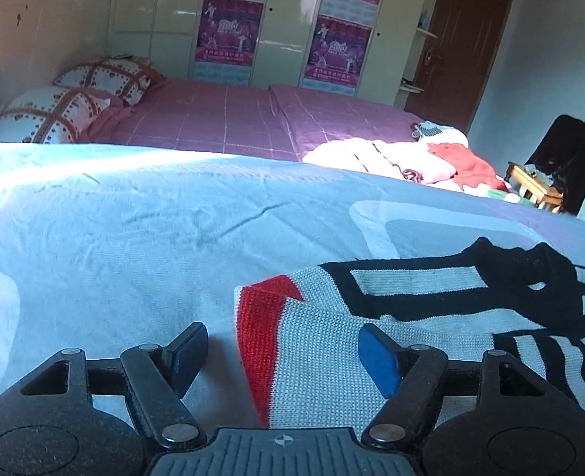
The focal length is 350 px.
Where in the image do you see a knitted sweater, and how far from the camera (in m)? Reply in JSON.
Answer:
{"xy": [402, 326], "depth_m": 0.175}

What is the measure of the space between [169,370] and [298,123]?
4.171 ft

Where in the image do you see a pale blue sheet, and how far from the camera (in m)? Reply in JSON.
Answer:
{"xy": [95, 227], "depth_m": 0.193}

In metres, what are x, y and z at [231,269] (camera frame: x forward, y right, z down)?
(0.194, -0.034, 0.017)

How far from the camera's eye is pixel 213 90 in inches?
63.99

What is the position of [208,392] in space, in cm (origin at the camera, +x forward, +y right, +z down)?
(13.4, -3.5, 6.4)

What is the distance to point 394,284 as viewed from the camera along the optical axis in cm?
20.6

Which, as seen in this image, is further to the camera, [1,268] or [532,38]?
[532,38]

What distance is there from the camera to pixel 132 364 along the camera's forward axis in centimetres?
8.5

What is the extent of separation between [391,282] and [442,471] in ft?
0.526

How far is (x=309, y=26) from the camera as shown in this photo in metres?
2.097

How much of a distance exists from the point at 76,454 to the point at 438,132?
1.685 m

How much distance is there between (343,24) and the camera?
2122 millimetres

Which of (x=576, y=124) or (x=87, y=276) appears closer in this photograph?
(x=87, y=276)

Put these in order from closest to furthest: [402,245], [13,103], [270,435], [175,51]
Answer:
[270,435] < [402,245] < [13,103] < [175,51]

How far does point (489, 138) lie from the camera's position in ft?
10.313

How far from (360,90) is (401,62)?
402mm

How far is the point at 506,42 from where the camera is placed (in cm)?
270.9

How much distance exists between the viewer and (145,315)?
0.154m
